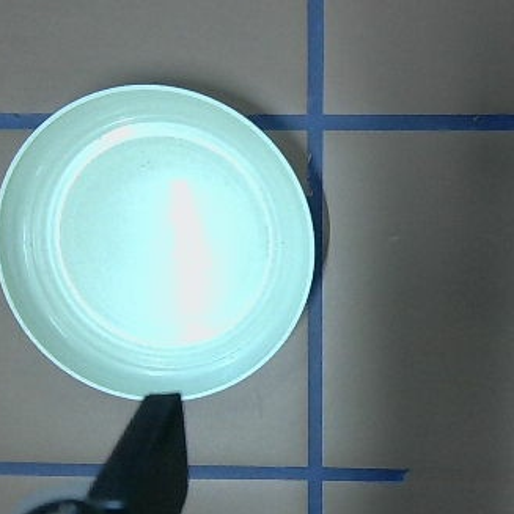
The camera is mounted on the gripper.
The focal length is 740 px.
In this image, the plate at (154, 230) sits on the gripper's left.
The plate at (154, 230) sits 47 cm from the camera.
